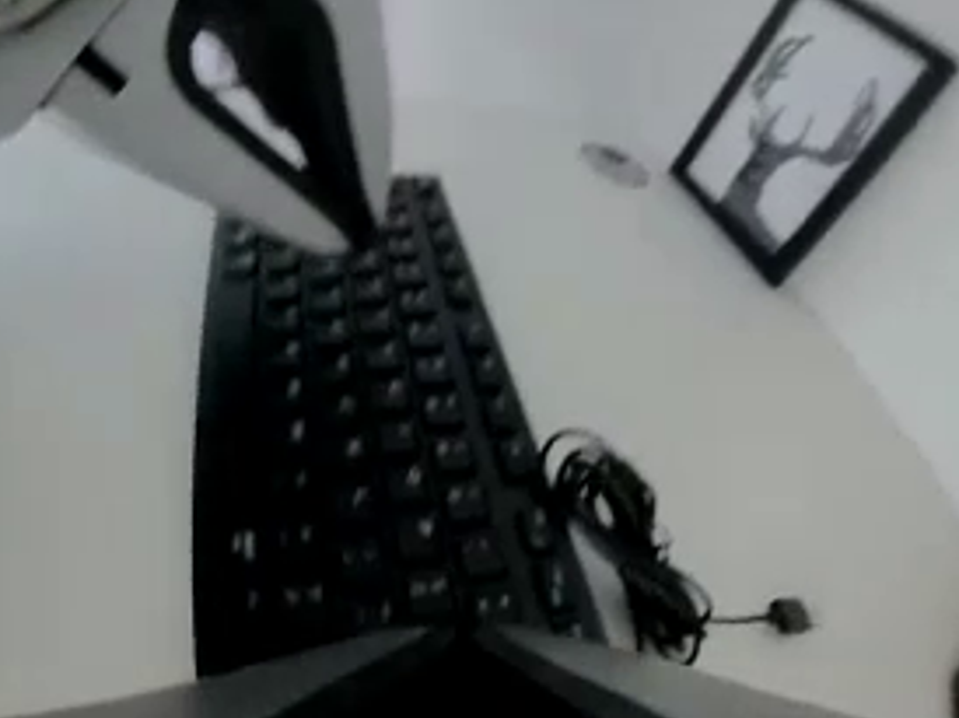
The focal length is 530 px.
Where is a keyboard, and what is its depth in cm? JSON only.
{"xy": [365, 418], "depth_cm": 18.6}
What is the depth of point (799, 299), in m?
0.374
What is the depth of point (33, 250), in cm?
22.5
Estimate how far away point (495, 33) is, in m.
0.735
